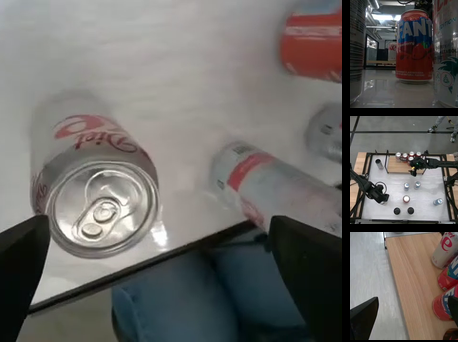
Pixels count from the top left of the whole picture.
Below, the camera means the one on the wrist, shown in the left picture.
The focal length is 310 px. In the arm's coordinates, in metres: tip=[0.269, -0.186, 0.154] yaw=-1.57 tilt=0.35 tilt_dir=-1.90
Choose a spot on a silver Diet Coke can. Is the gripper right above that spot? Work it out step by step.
Silver Diet Coke can: at (98, 205)
Where the gripper would land: (129, 189)
Error right in the image ≈ -0.014 m
Error up in the image ≈ -0.005 m
Image right, in the arm's axes = (cos(yaw), sin(yaw)) = (cos(-1.57), sin(-1.57)) = (0.001, -1.000)
Image up, in the arm's axes = (-sin(yaw), cos(yaw)) = (1.000, 0.001)
Move = error right × image right + error up × image up = -0.014 × (0.001, -1.000) + (-0.005) × (1.000, 0.001) = (-0.005, 0.014) m
New position = tip + move = (0.269, -0.186) + (-0.005, 0.014) = (0.264, -0.172) m
Length of the move = √((-0.005)² + 0.014²) = 0.015 m
Lined up (within 0.02 m)? 0.015 < 0.02, so yes
